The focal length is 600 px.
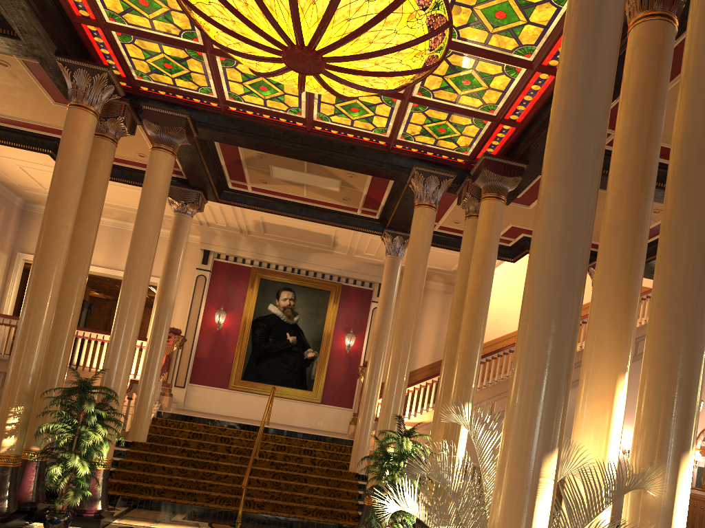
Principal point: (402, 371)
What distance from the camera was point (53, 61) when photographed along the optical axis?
7.67 metres

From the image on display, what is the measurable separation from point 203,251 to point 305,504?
8808mm

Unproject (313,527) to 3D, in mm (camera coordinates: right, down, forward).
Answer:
(-1431, 2687, 10220)

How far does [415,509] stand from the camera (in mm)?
3717

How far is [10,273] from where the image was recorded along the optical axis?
1586 centimetres

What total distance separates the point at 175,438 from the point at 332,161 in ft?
19.8

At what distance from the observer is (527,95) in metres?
7.30

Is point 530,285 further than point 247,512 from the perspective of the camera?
No

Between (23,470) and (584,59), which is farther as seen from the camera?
(23,470)

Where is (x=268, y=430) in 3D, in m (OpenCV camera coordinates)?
(-2.78, 1.27, 12.73)

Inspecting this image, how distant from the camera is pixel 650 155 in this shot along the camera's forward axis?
4.46 metres

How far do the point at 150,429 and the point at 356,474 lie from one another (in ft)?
13.7

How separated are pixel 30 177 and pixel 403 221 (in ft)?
29.4

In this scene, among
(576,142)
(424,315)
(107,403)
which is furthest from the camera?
(424,315)

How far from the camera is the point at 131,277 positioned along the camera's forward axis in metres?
8.37

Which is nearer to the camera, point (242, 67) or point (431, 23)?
point (431, 23)

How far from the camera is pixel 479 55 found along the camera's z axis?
21.6 ft

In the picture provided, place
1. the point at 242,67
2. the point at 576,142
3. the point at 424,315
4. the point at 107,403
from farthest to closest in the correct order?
the point at 424,315
the point at 107,403
the point at 242,67
the point at 576,142

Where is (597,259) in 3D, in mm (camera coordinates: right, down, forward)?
(1495, -845, 4550)

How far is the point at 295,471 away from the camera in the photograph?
11.6 m

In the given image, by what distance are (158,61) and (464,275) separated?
5105 mm

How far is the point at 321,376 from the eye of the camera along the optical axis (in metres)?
16.7

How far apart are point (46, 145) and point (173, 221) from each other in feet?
8.27
